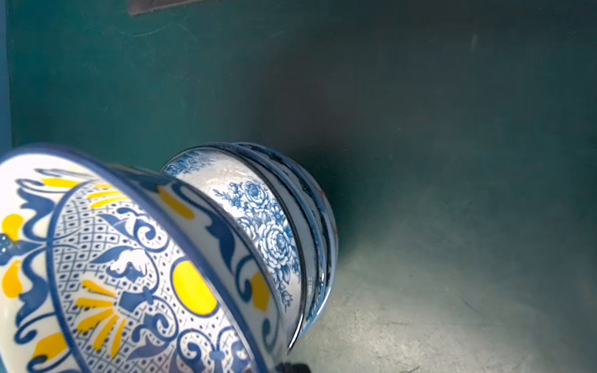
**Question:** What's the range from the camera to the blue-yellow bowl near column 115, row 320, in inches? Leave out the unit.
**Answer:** 5.3

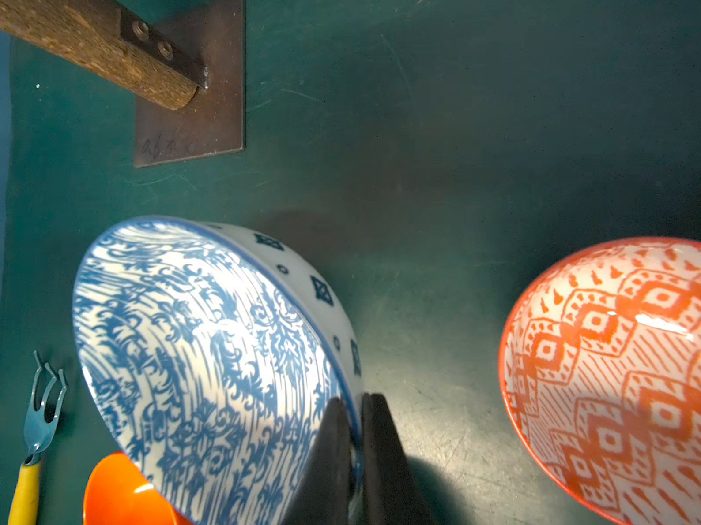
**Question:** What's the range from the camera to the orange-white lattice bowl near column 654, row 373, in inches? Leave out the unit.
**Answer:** 6.4

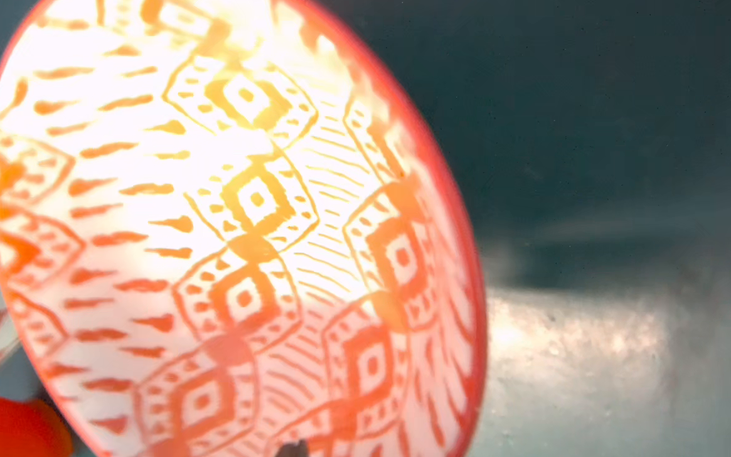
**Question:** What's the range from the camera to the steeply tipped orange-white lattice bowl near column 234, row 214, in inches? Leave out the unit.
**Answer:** 4.4

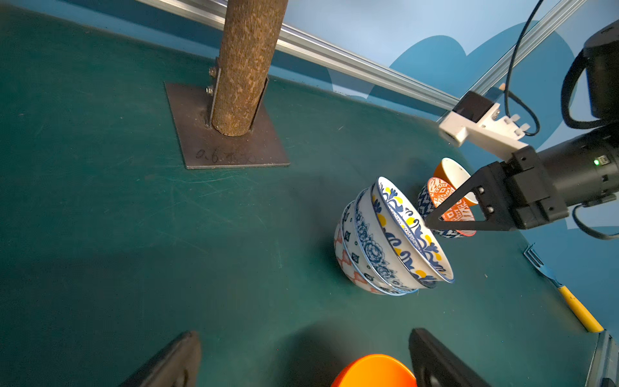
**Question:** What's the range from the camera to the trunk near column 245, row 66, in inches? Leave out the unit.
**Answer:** 8.8

